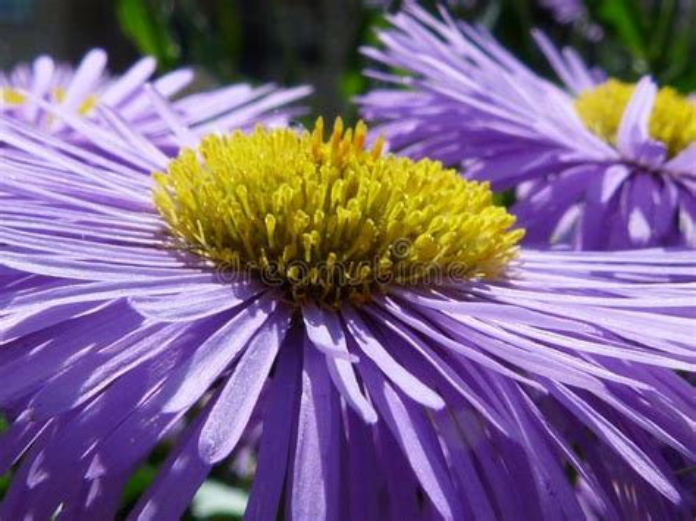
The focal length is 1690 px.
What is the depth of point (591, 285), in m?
0.08
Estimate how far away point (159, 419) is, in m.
0.06
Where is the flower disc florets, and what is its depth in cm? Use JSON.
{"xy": [331, 215], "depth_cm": 7.7}
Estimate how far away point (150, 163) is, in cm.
8.6
